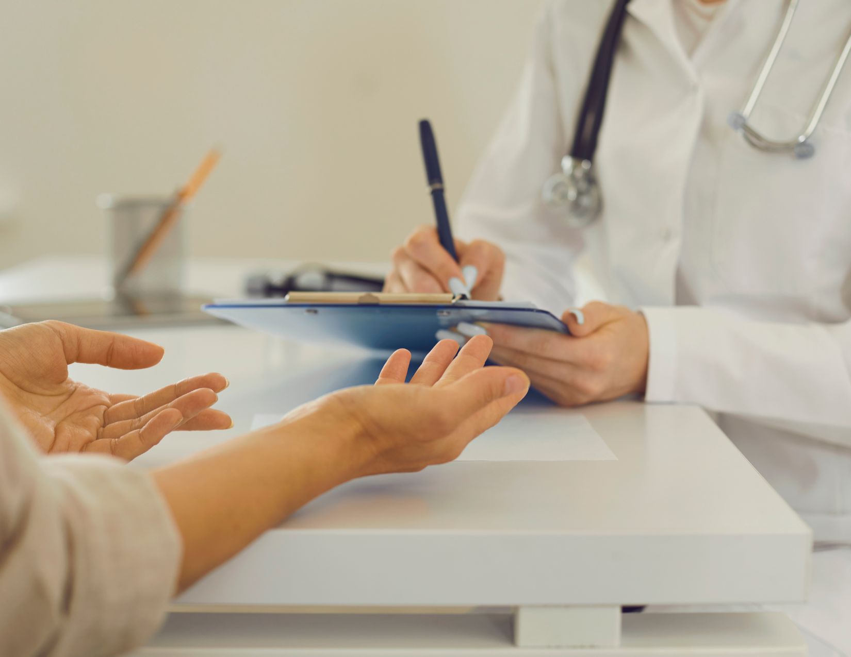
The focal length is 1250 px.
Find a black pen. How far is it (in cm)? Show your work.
Location: (438, 197)
Edges: (423, 119), (459, 294)
Size in pixels = sqrt((459 - 423)^2 + (294 - 119)^2) = 179 px
True size: about 15.2 cm
Distance from the camera = focal length * true size / size in pixels = 1250 * 15.2 / 179 = 106.1 cm
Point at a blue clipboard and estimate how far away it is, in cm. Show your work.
Location: (377, 320)
Edges: (203, 307), (566, 327)
Size in pixels = sqrt((566 - 203)^2 + (327 - 307)^2) = 364 px
True size: about 25.7 cm
Distance from the camera = focal length * true size / size in pixels = 1250 * 25.7 / 364 = 88.3 cm
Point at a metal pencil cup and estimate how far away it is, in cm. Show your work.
Location: (133, 236)
Edges: (125, 196), (162, 297)
Size in pixels = sqrt((162 - 125)^2 + (297 - 196)^2) = 108 px
True size: about 11.7 cm
Distance from the camera = focal length * true size / size in pixels = 1250 * 11.7 / 108 = 135.4 cm
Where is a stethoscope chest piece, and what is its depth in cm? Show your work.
Location: (574, 192)
Edges: (565, 155), (583, 227)
Size in pixels = sqrt((583 - 565)^2 + (227 - 155)^2) = 74 px
True size: about 7.0 cm
Distance from the camera = focal length * true size / size in pixels = 1250 * 7.0 / 74 = 118.2 cm
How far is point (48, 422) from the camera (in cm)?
79.1
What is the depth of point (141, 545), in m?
0.63
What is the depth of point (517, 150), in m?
1.29
